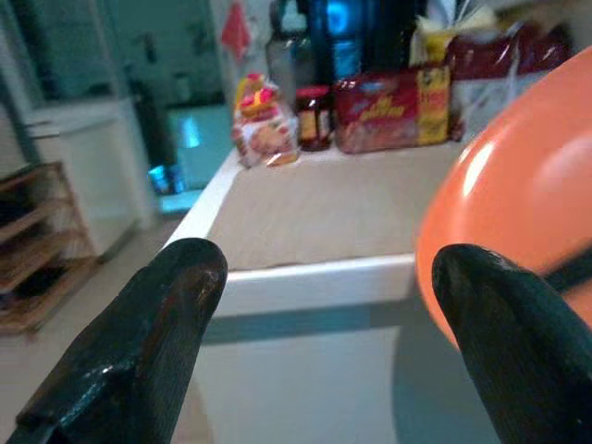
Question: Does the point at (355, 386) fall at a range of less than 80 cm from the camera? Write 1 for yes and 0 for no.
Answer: 1

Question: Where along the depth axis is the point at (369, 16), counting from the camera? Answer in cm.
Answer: about 77.2 cm

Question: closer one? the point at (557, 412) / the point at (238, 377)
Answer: the point at (557, 412)

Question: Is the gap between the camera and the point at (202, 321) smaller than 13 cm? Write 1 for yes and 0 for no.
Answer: 1

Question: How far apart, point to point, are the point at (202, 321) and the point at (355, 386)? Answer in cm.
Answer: about 32.5 cm

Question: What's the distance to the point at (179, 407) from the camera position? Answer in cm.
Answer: about 7.8 cm

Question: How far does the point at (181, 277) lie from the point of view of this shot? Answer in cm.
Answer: about 7.8 cm

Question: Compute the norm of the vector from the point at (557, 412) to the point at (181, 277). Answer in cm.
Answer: about 7.0 cm

